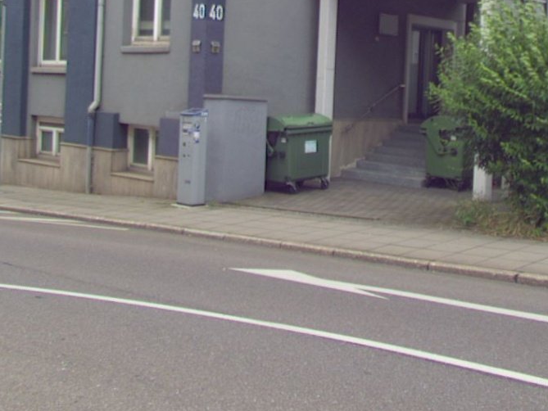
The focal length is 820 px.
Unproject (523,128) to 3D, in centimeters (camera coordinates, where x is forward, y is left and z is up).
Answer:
(1044, -326, 96)

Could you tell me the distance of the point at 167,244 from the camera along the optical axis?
11256 millimetres

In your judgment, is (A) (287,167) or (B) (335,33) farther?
(B) (335,33)

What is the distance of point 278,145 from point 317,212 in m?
2.38

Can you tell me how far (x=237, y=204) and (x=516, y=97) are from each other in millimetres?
5992

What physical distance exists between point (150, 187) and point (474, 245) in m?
7.74

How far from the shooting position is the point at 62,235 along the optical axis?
12129 millimetres

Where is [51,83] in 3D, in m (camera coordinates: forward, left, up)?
(18.96, 5.09, 2.76)

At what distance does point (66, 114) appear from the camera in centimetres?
1822

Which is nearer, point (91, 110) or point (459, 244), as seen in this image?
point (459, 244)

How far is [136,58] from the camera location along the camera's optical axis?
16555mm

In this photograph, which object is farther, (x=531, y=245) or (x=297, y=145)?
(x=297, y=145)

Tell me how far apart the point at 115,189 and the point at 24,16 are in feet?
17.7

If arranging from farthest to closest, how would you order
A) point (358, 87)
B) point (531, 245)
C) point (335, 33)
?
point (358, 87) → point (335, 33) → point (531, 245)

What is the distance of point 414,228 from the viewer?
38.5ft

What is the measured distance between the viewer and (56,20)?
61.8ft

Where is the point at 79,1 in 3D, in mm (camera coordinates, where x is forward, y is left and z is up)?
(17564, 4168, 4283)

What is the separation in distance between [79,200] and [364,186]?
18.9 feet

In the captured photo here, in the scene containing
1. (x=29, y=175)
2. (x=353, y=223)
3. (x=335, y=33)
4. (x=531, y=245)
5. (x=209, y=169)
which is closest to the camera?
(x=531, y=245)

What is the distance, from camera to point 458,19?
823 inches

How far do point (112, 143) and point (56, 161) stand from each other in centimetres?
269

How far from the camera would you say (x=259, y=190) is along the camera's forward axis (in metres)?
15.4

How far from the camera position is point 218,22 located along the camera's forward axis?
49.2 ft
